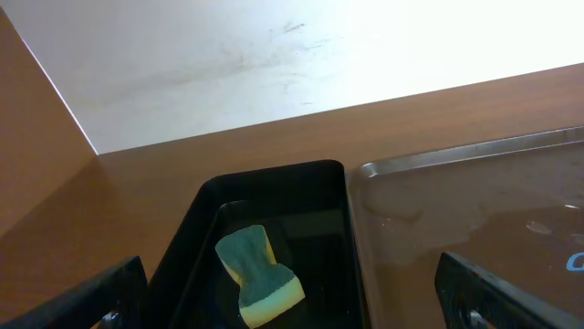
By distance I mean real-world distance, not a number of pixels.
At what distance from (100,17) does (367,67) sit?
50.0 centimetres

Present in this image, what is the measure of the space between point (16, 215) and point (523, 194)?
762mm

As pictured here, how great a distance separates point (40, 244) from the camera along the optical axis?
44.3 cm

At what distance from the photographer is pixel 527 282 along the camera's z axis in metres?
0.232

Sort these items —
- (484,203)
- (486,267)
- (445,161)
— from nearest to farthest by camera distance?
(486,267) < (484,203) < (445,161)

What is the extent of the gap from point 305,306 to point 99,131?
0.639 meters

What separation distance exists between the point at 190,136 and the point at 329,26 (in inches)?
14.63

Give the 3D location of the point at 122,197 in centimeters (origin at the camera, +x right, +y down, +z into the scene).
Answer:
(-29.2, 5.6, 50.4)

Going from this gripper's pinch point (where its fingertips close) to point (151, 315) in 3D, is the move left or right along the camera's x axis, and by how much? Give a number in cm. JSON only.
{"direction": "left", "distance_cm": 12.2}

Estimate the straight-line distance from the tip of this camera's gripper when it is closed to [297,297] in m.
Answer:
0.176

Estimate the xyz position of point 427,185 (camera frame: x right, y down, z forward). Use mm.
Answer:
(161, 24, 354)

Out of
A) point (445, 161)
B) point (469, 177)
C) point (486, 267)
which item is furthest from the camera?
point (445, 161)

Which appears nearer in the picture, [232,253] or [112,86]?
[232,253]

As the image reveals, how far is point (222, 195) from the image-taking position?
405mm

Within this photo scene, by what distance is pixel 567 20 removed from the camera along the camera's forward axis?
1.631 feet

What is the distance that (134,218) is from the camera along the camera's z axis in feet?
1.444

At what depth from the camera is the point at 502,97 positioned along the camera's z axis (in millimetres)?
497

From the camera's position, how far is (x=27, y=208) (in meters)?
0.536

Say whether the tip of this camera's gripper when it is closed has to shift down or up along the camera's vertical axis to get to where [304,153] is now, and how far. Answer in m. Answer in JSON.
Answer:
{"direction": "up", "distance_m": 0.053}

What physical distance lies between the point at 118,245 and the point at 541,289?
0.459m

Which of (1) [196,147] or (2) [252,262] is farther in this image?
(1) [196,147]

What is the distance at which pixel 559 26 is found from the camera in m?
0.503

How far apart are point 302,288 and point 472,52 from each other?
0.522 metres

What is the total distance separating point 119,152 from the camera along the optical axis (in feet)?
2.269

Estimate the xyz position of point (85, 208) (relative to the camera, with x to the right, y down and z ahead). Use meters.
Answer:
(-0.356, 0.075, 0.503)

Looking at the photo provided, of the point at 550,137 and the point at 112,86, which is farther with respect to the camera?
the point at 112,86

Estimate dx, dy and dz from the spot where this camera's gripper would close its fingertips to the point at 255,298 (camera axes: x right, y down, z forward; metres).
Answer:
(-0.030, 0.076, 0.148)
